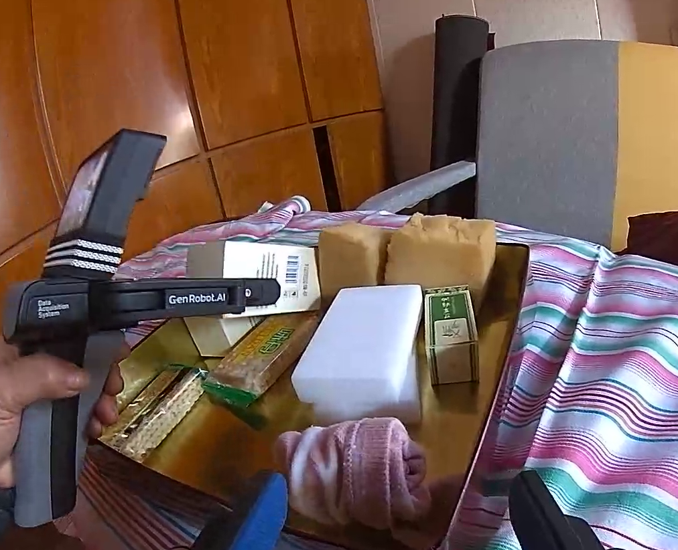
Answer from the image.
Check whether the spot at pixel column 441, row 170 lies at a greater depth than the spot at pixel column 603, row 304. Answer yes or no.

Yes

Distance, the spot at pixel column 285, row 223 to the spot at pixel column 177, row 488? I need it in cm. Reply in plain English.

I get 60.4cm.

Work out how much farther the spot at pixel column 285, row 223 lies from the camera than the spot at pixel column 447, row 415 does. I need it in cm. Reply in plain English.

Around 51.8cm, I think.

Along the viewing direction, how far away is the spot at pixel column 57, row 330? I need it in cm. Reply in plain English.

Depth: 15.3cm.

How far is the spot at pixel column 617, row 504 from me, looking through this camera? I need it in cm. Reply in plain English.

The camera is 13.4cm from the spot at pixel column 617, row 504.

the depth at the spot at pixel column 177, row 488? I need it in cm. Reply in plain English.

Somewhere near 16.2cm.

Straight-line distance, the spot at pixel column 57, row 330 to the spot at pixel column 447, row 415? I need it in cm. Reply in plain English.

Roughly 20.9cm in a straight line.

